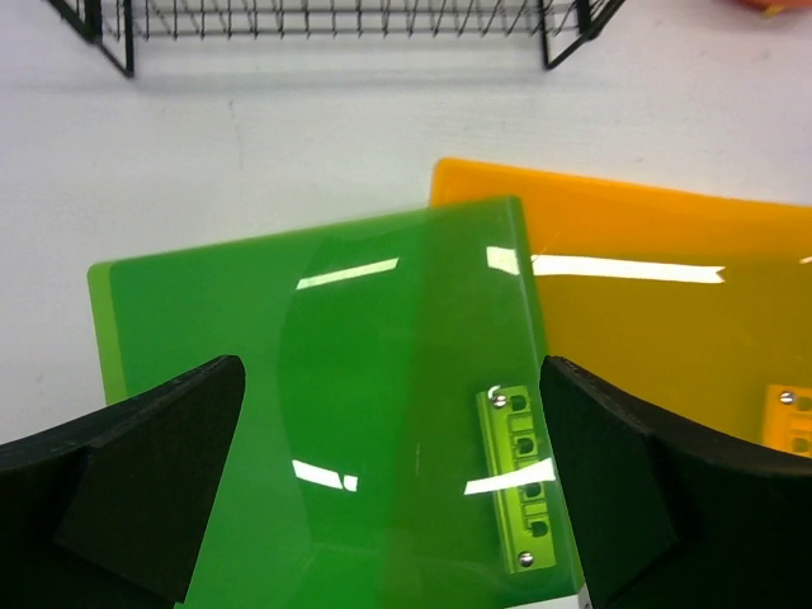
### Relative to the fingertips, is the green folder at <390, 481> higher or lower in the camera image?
The green folder at <390, 481> is lower in the camera image.

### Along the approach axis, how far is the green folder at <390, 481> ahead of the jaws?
About 0.7 in, forward only.

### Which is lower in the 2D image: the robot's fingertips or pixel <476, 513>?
Pixel <476, 513> is lower in the 2D image.

